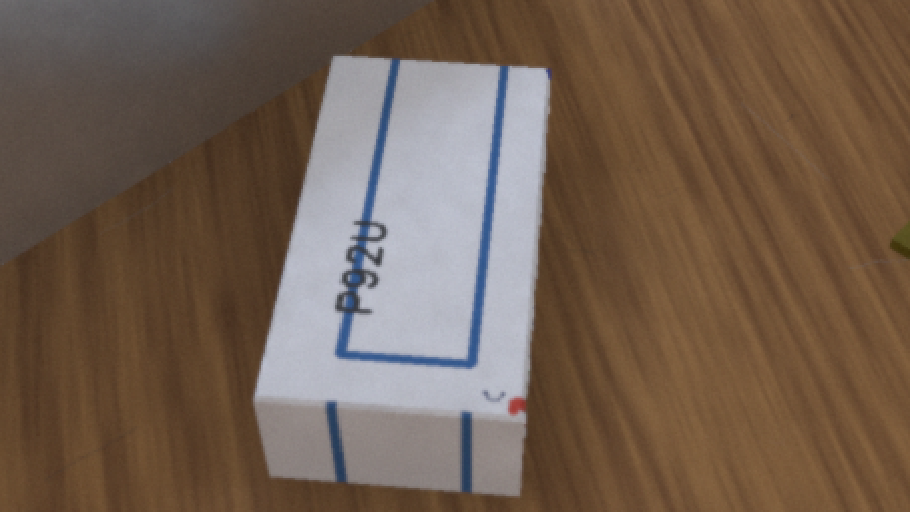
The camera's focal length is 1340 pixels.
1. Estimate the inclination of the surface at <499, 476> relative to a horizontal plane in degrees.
90 deg
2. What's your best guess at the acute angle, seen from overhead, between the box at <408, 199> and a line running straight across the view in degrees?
84 deg
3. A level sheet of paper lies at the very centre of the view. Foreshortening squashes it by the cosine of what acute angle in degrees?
40 deg
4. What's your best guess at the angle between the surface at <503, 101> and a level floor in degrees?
0 deg
